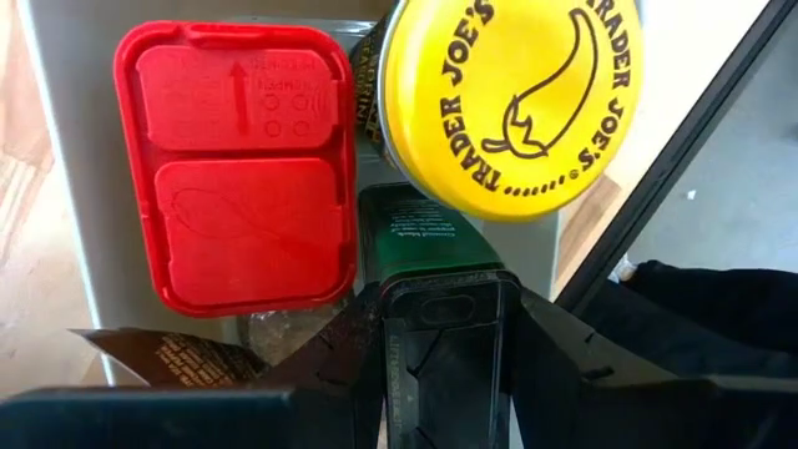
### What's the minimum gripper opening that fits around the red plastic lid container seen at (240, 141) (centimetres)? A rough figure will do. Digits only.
5

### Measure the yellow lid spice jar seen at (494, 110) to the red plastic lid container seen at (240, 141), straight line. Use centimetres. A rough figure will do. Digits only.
5

